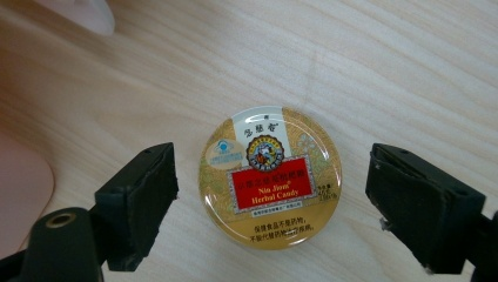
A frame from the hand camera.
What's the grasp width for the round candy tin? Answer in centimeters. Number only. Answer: 6.9
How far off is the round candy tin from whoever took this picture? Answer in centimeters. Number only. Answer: 12.3
